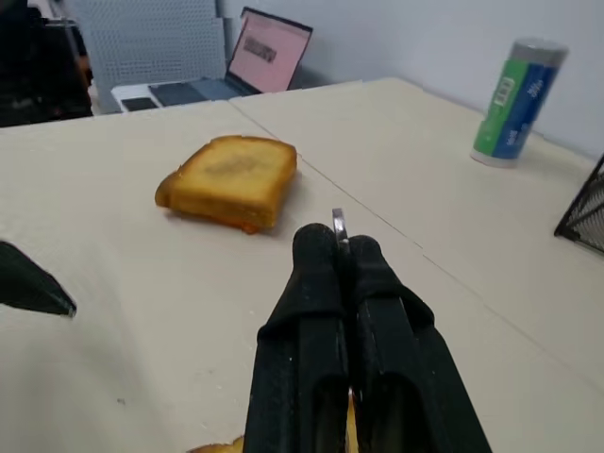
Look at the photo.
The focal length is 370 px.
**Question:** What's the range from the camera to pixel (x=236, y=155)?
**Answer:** 40.3 centimeters.

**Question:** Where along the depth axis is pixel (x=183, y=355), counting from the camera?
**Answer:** 24.0 centimeters.

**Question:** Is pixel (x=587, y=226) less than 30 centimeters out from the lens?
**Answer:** No.

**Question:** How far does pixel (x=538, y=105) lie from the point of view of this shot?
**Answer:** 44.1 centimeters.

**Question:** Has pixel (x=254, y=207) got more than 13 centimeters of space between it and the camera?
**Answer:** Yes.

